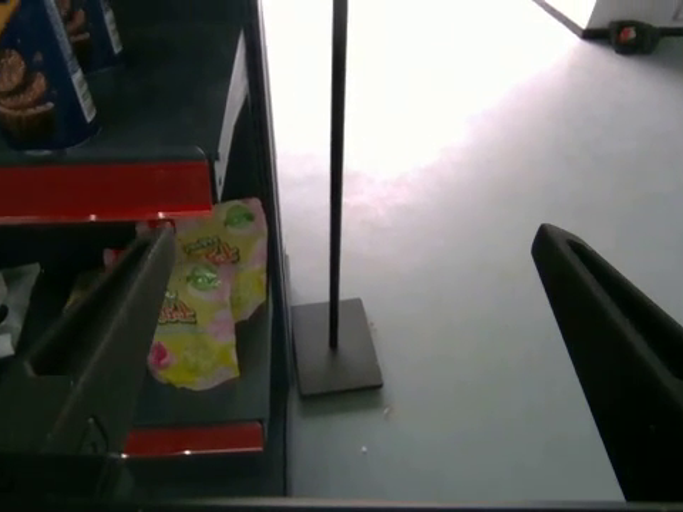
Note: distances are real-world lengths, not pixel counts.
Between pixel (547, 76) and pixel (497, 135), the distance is 71 cm.
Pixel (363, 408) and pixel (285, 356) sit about 31 cm from each other.
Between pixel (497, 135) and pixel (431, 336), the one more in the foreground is pixel (431, 336).
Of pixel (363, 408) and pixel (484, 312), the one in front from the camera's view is pixel (363, 408).
